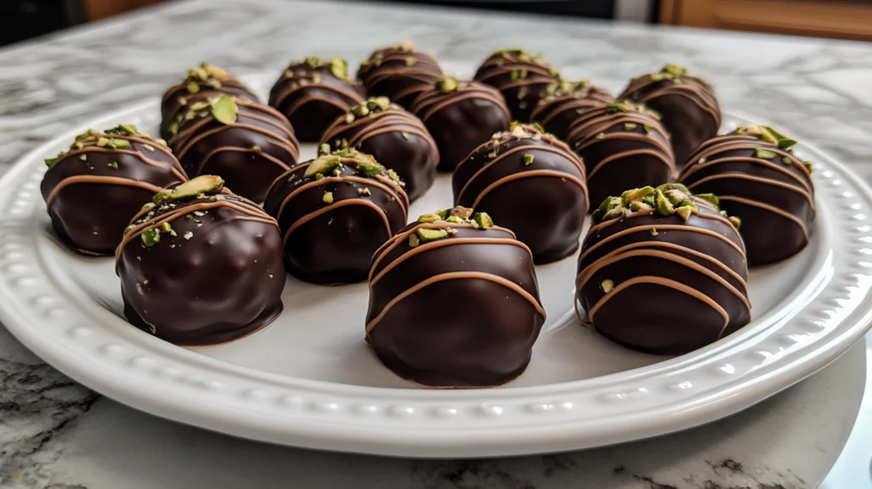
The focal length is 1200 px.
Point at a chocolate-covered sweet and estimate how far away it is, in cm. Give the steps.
Location: (453, 302)
Endpoints: (411, 223), (499, 383)
Span in pixels = √((499 − 411)² + (383 − 223)²) = 183 px
Actual span ≈ 3.6 cm
Distance = focal length × actual span ÷ span in pixels = 1200 × 3.6 ÷ 183 = 23.6 cm
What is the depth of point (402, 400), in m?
0.221
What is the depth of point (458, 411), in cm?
21.8
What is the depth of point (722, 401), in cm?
21.8
